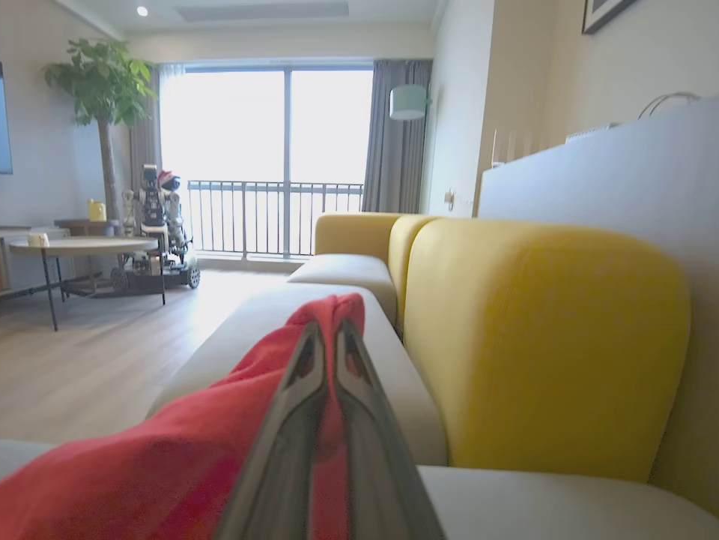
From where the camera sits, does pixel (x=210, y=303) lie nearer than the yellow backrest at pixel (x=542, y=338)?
nope
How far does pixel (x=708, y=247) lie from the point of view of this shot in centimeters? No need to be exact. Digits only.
52
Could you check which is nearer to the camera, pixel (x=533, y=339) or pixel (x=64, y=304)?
pixel (x=533, y=339)
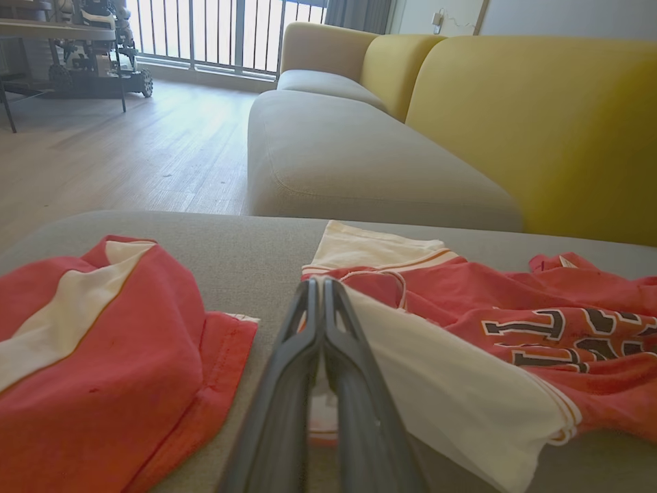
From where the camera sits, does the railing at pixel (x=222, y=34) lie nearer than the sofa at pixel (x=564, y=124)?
nope
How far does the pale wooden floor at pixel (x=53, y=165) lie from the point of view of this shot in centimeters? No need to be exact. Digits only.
120
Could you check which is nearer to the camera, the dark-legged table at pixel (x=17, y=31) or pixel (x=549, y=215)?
pixel (x=549, y=215)
